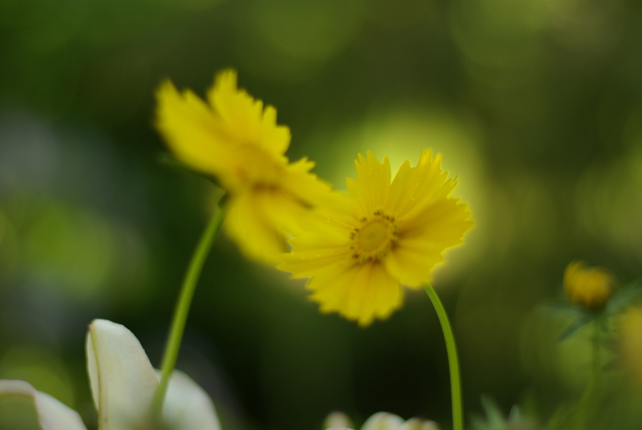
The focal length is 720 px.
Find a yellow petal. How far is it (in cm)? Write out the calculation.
Pixel: (192, 130)
Edge pixels: (159, 88), (224, 174)
Size in the image = √((224 − 159)² + (174 − 88)²) = 108 px
Physical size ≈ 3.1 cm
Distance from the camera = focal length × physical size ÷ size in the image = 720 × 3.1 ÷ 108 = 20.7 cm
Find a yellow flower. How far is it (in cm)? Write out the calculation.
Pixel: (378, 238)
Edge pixels: (311, 295), (453, 180)
Size in the image = √((453 − 311)² + (295 − 180)²) = 183 px
Physical size ≈ 4.0 cm
Distance from the camera = focal length × physical size ÷ size in the image = 720 × 4.0 ÷ 183 = 15.7 cm
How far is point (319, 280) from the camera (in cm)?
15.9
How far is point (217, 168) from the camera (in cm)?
19.8
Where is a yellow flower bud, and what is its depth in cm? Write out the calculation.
Pixel: (587, 284)
Edge pixels: (564, 272), (608, 297)
Size in the image = √((608 − 564)² + (297 − 272)²) = 51 px
Physical size ≈ 1.4 cm
Distance from the camera = focal length × physical size ÷ size in the image = 720 × 1.4 ÷ 51 = 19.8 cm
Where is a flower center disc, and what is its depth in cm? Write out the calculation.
Pixel: (374, 238)
Edge pixels: (357, 258), (392, 217)
Size in the image = √((392 − 357)² + (258 − 217)²) = 54 px
Physical size ≈ 1.2 cm
Distance from the camera = focal length × physical size ÷ size in the image = 720 × 1.2 ÷ 54 = 16.0 cm
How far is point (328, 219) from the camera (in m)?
0.158
